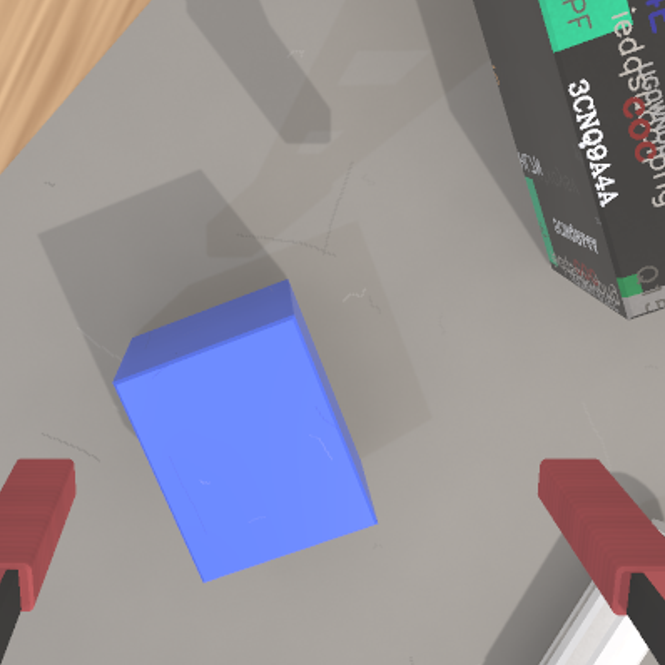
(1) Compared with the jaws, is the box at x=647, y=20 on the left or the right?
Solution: Right for the box at x=647, y=20.
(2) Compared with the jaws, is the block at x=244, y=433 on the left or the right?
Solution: Left for the block at x=244, y=433.
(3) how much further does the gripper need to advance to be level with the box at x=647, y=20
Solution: 2 centimetres.
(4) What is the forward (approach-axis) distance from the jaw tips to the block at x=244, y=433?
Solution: The block at x=244, y=433 is 3 centimetres ahead.
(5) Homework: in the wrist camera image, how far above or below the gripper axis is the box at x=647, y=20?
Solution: 8 centimetres up.
